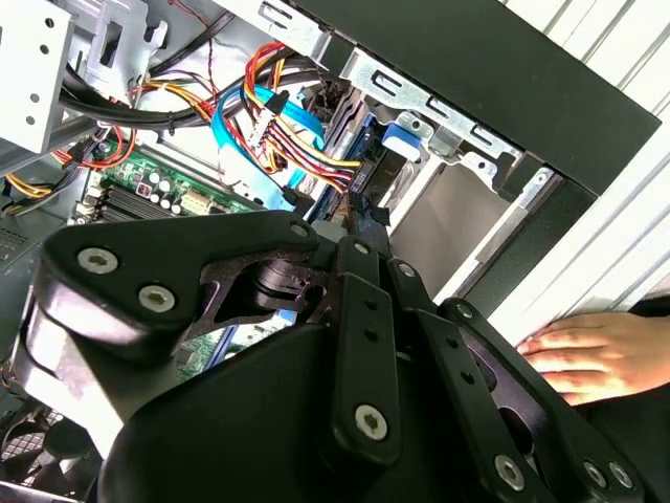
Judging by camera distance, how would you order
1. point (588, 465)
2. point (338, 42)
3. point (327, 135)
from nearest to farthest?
point (588, 465), point (338, 42), point (327, 135)

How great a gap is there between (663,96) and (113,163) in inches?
16.83

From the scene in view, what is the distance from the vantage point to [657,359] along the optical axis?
385mm

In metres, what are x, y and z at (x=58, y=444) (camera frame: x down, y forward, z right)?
(0.158, 0.332, -0.223)

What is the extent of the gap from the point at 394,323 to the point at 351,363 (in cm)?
4.1

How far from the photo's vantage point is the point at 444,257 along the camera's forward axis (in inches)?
10.33

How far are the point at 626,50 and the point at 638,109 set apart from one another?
0.204m

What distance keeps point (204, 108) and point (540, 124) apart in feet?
0.612

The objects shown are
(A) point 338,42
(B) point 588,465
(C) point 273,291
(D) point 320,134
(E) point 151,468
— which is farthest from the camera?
(D) point 320,134

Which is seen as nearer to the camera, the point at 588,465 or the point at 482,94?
the point at 588,465

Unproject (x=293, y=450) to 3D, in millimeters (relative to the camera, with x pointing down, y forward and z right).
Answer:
(30, 62, -6)

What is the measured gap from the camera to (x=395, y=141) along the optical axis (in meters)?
0.175

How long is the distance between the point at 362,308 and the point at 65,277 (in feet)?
0.183

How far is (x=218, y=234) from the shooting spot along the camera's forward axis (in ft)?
0.307

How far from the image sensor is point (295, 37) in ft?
0.494

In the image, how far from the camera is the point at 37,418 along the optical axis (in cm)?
35.4

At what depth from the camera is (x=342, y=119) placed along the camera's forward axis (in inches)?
9.33

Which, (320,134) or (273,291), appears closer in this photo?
(273,291)

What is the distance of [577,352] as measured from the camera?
1.297 feet

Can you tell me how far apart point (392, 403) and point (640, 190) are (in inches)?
15.61

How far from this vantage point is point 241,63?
0.997 feet

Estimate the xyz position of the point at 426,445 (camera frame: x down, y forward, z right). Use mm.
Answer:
(35, 74, 17)
